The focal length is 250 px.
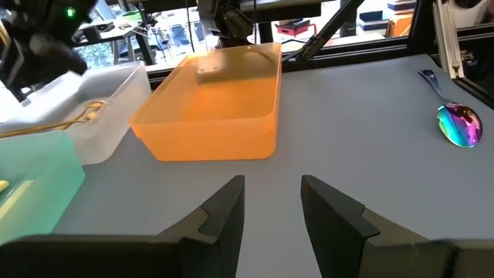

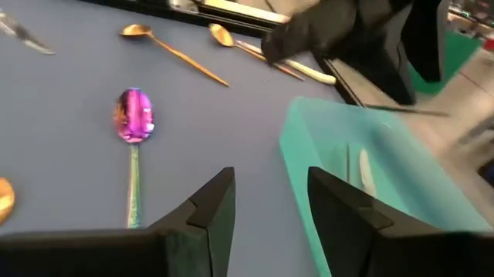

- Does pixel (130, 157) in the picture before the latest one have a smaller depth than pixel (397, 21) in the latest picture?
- No
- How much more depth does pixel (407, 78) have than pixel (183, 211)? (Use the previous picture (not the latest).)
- 14.2 cm
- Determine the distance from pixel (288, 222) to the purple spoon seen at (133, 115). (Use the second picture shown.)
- 20.4 cm
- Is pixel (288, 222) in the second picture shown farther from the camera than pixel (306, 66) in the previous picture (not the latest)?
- No
